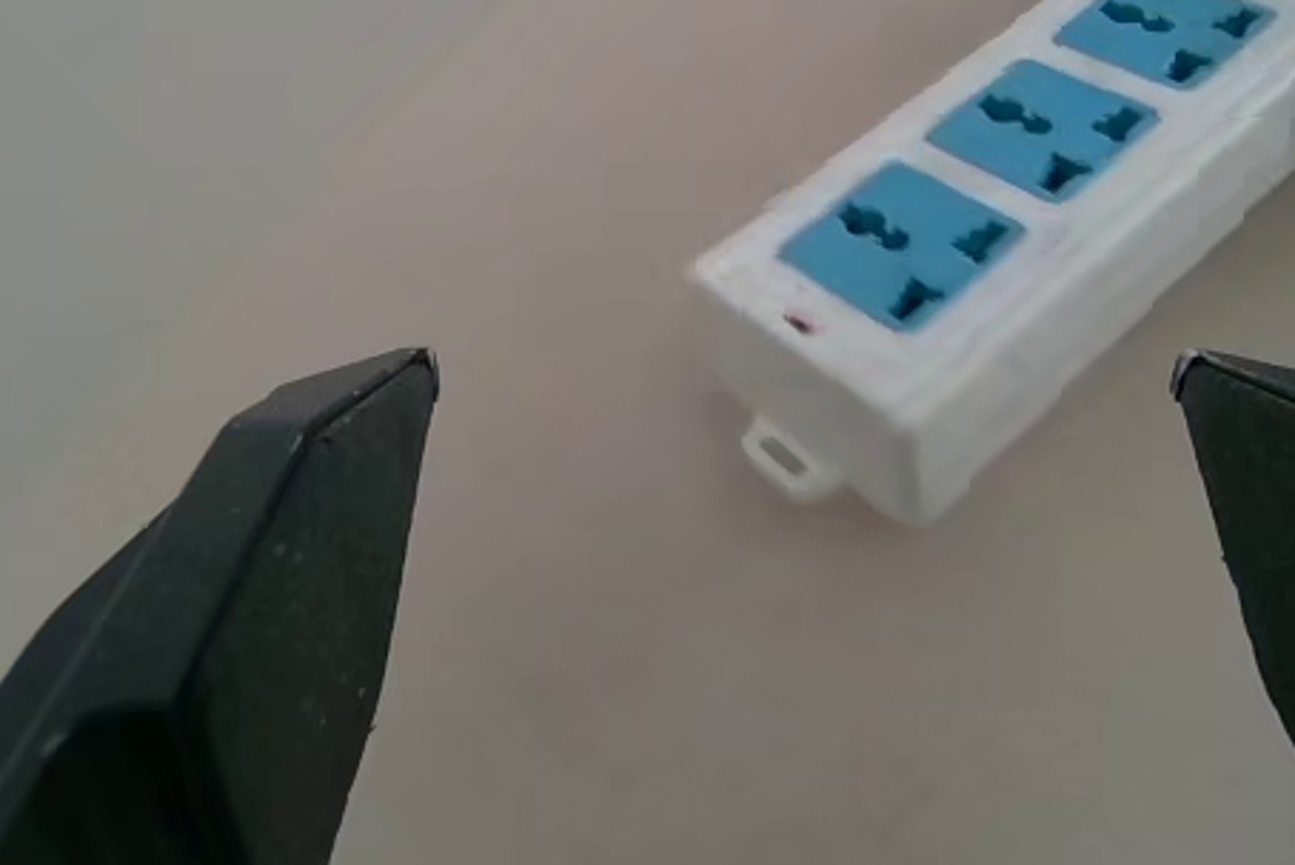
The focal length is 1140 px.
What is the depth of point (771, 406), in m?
0.235
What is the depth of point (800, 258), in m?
0.224
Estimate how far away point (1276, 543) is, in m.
0.087
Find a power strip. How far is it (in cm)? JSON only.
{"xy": [914, 301], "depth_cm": 21.6}
